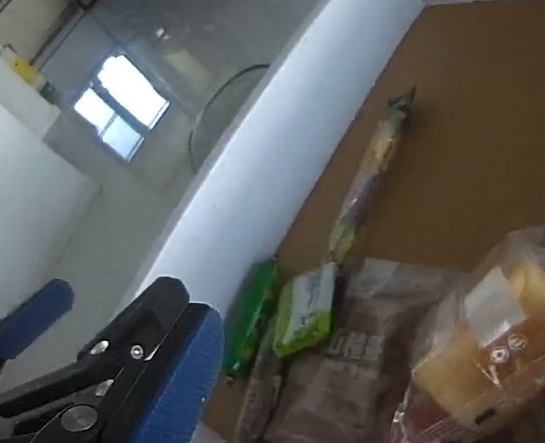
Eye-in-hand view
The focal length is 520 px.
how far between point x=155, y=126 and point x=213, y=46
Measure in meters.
0.45m
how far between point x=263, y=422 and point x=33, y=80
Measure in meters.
3.62m
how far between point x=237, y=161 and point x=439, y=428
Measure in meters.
0.25m
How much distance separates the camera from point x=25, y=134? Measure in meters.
1.77m
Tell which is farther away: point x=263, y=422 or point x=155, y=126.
point x=155, y=126
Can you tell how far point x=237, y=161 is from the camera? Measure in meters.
0.39m
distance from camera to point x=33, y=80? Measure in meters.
3.35m
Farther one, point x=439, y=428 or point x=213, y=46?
point x=213, y=46
